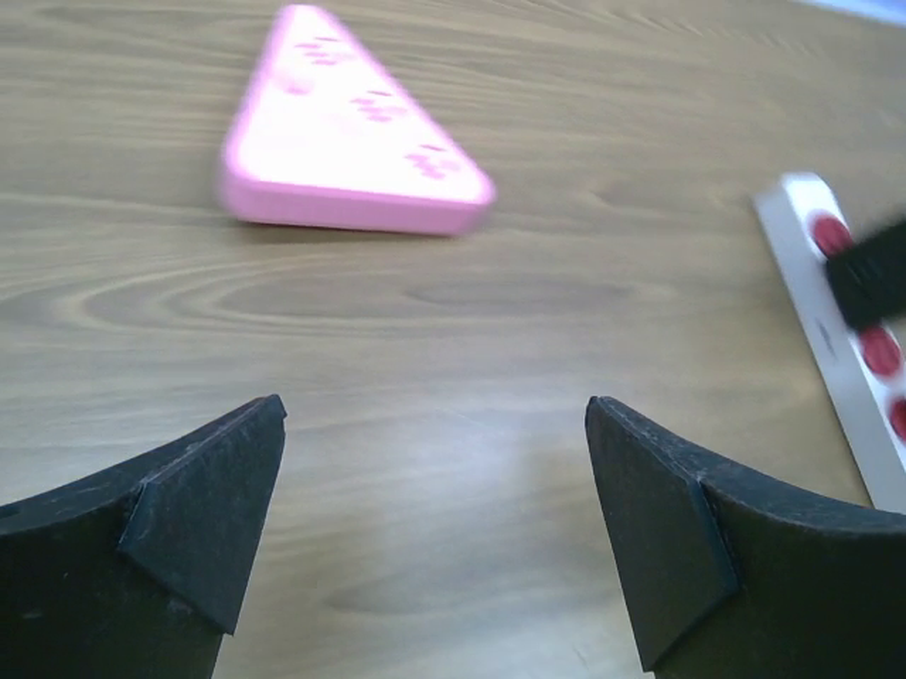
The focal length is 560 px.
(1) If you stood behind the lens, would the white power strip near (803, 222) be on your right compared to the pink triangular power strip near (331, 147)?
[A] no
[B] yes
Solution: B
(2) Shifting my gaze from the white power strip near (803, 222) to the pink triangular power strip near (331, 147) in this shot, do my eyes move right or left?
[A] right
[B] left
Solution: B
